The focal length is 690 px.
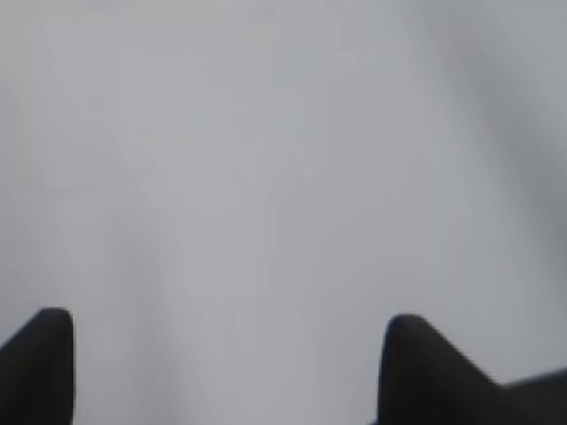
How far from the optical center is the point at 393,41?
463 millimetres

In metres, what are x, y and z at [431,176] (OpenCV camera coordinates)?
(0.086, -0.022, 0.417)

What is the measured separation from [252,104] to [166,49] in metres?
0.069

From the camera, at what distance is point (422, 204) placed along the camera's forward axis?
407 mm

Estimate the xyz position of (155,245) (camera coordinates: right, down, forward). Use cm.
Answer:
(-6.9, 1.8, 37.3)

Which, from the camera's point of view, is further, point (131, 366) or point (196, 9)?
point (196, 9)

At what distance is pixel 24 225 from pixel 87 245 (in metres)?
0.037

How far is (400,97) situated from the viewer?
44.2 cm

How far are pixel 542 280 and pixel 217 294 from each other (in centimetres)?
17.7

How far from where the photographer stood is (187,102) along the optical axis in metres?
0.419

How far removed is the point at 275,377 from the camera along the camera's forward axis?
0.350m

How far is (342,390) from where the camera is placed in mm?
352

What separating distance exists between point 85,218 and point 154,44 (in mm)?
131

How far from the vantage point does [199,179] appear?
0.395 metres

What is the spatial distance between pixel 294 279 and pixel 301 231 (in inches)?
1.13

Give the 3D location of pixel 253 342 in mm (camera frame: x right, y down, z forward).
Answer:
(-15, 66, 357)

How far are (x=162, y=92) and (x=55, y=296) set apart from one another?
142 mm

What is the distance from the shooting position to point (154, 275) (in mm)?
365

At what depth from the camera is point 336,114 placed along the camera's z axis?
42.9 cm
